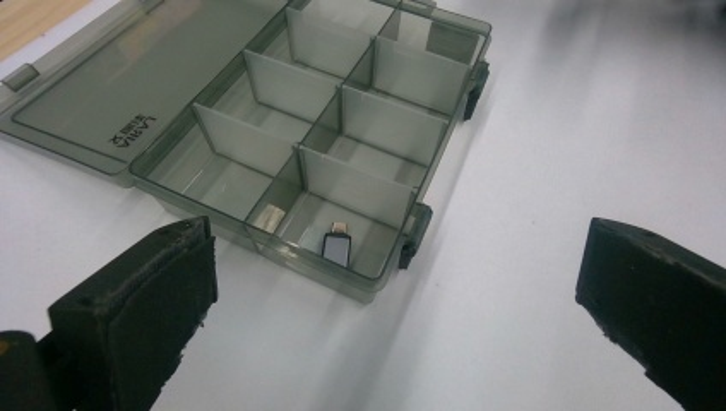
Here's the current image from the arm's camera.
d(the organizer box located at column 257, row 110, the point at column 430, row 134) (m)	0.118
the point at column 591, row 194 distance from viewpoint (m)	0.234
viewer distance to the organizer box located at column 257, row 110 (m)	0.248
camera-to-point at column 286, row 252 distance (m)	0.162
